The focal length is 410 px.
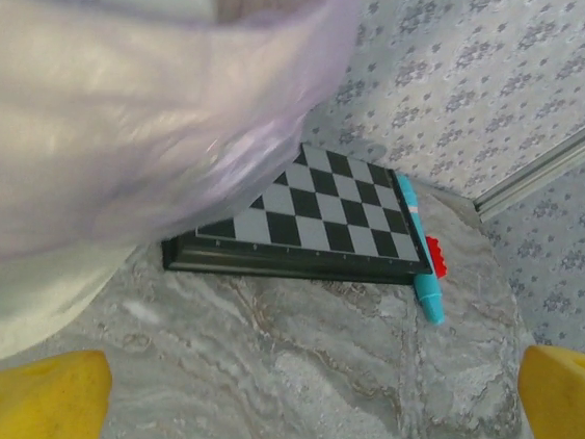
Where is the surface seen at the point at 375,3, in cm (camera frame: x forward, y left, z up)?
(46.1, -9.5, 24.7)

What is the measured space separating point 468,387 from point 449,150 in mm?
402

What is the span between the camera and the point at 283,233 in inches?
17.20

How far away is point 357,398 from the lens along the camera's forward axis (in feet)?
1.41

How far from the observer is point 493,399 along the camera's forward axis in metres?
0.55

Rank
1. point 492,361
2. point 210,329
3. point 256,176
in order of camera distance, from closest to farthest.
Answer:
1. point 256,176
2. point 210,329
3. point 492,361

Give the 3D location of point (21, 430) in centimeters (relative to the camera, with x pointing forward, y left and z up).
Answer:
(6.9, 4.5, -3.5)

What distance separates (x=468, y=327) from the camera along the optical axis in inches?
23.94

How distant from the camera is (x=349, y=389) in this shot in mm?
430

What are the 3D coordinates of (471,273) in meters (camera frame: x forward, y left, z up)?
(0.694, -0.309, -0.093)

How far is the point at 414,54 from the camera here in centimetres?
53.1

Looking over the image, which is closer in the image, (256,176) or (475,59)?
(256,176)

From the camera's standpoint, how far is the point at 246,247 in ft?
1.31

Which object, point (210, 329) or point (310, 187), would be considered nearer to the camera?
point (210, 329)

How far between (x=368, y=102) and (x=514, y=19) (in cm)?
21.2

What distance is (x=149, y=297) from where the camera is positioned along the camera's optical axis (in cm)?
36.5

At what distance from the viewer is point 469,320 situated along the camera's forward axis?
618mm

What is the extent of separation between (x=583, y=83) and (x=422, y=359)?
1.679 ft

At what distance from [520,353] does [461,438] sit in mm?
242

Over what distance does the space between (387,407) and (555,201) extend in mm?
592

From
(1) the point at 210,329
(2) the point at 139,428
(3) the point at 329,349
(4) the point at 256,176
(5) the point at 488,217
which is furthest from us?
(5) the point at 488,217

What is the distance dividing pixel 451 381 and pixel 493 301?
8.78 inches

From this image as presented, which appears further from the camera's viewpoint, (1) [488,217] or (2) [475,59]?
(1) [488,217]
